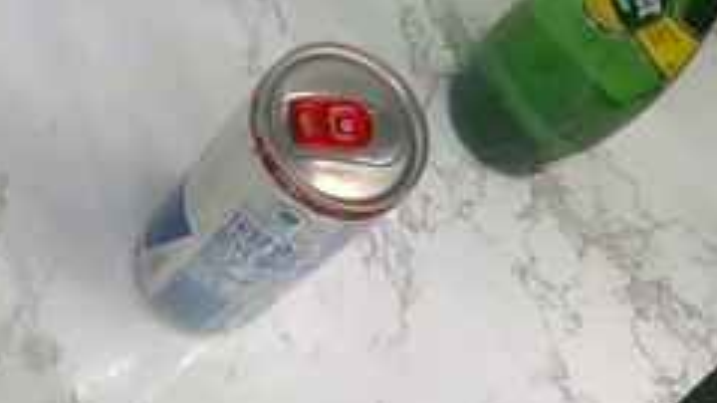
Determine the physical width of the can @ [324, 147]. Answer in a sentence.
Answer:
I'd estimate 5 cm.
